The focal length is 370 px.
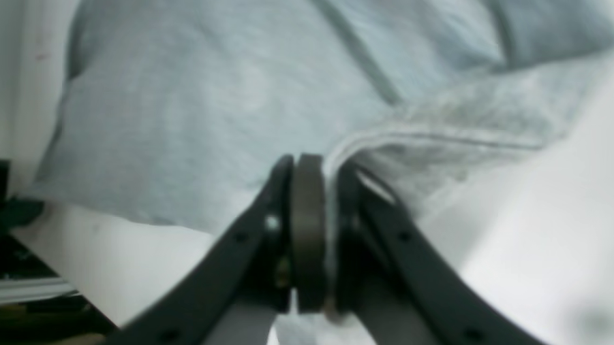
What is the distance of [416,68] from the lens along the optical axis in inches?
8.18

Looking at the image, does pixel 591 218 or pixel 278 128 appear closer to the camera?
pixel 591 218

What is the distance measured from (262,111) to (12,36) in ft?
2.42

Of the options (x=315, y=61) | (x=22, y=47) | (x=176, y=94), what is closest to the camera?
(x=315, y=61)

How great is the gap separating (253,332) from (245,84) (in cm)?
24.5

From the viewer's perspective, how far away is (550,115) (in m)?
0.14

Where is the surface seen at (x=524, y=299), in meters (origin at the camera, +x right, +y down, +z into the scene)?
(0.099, 0.058, 0.162)

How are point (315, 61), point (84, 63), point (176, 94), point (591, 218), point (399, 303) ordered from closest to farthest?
point (399, 303)
point (591, 218)
point (315, 61)
point (176, 94)
point (84, 63)

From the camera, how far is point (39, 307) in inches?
32.57

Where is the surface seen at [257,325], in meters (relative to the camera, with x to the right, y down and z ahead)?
(-0.011, 0.035, 0.083)

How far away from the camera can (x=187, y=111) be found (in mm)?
342

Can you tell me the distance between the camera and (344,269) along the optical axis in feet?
0.32

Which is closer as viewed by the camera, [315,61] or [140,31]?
[315,61]

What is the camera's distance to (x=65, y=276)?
523 millimetres

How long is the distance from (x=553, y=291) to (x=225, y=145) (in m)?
0.24

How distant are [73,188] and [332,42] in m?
0.41

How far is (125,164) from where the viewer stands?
1.338 ft

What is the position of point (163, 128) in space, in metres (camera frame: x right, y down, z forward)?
(-0.136, -0.041, 0.366)

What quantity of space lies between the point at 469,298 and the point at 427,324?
0.01 metres

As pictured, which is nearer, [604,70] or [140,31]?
[604,70]

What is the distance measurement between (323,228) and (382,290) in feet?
0.07

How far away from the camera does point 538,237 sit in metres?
0.16

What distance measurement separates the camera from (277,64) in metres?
0.28
